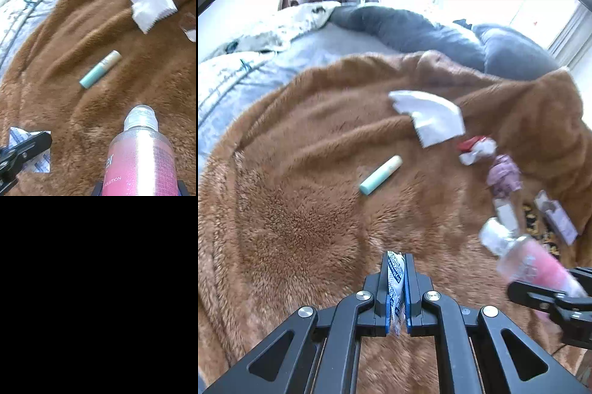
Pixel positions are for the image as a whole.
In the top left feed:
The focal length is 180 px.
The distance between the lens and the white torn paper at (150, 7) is 22.1 cm.
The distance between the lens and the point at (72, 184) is 22.0 cm.
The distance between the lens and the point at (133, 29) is 26.5 cm.
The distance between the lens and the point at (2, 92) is 35.6 cm.
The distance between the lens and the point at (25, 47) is 39.8 cm.
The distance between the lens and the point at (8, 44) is 52.3 cm.
